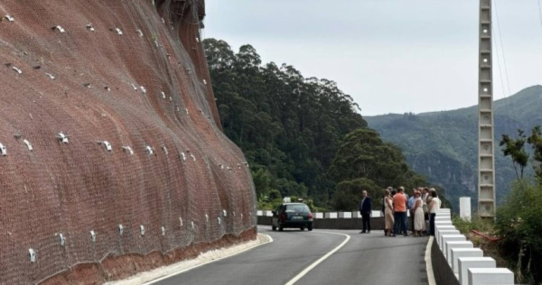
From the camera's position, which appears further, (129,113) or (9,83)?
(129,113)

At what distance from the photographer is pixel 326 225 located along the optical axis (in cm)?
6194

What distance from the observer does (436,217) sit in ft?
98.9

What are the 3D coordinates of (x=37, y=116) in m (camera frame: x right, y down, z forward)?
(-4.15, -0.46, 18.56)

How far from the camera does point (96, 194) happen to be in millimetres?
19891

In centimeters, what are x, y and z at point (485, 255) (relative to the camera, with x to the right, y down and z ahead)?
(584, 309, 2841)

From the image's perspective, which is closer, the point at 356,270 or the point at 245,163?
the point at 356,270

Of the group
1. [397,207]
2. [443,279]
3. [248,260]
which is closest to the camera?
[443,279]

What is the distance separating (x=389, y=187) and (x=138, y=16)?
12.2m

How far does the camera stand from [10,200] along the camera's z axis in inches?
595

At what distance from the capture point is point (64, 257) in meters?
17.5

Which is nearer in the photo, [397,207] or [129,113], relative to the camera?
[129,113]

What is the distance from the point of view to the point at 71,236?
59.3 ft

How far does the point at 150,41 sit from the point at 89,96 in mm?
11389

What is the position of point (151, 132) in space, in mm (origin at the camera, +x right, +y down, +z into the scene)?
(-2971, -261, 26047)

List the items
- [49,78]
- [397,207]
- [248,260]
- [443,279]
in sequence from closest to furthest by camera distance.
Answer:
[443,279] < [49,78] < [248,260] < [397,207]

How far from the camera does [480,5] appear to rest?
50656mm

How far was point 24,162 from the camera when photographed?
16.2m

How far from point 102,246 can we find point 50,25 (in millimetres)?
9255

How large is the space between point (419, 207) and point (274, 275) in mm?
15662

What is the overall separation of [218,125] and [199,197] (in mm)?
21373

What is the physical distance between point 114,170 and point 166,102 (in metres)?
12.6

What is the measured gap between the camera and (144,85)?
3244cm
